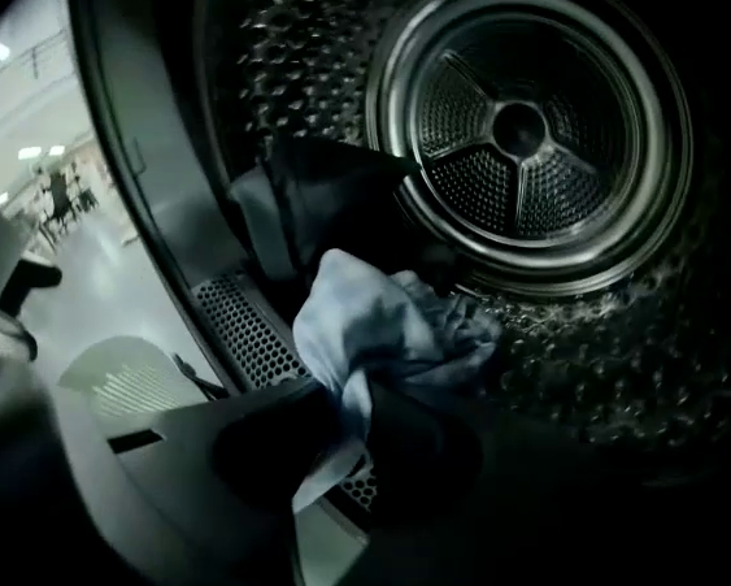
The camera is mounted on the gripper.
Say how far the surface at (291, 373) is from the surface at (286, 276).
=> Roughly 9 centimetres.
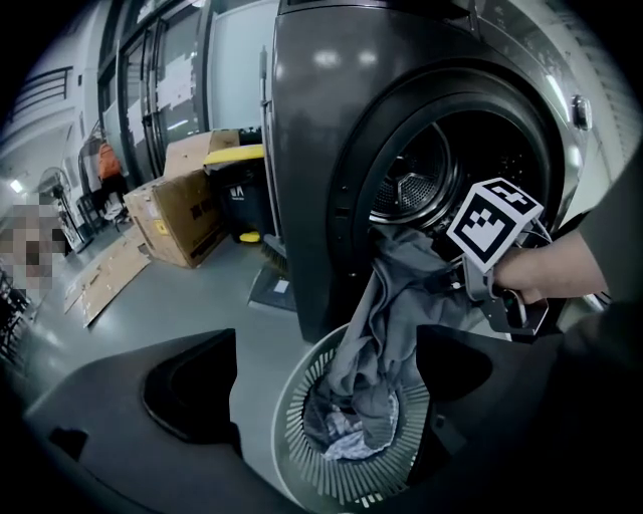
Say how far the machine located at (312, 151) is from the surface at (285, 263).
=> Roughly 52 centimetres.
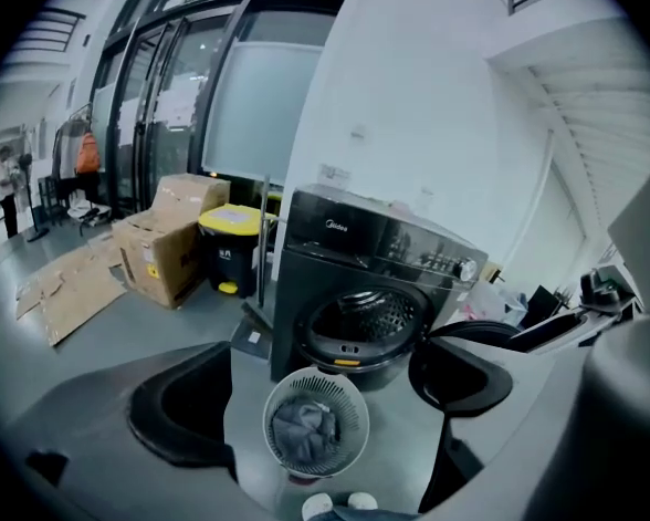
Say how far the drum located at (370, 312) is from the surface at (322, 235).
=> Roughly 54 centimetres.
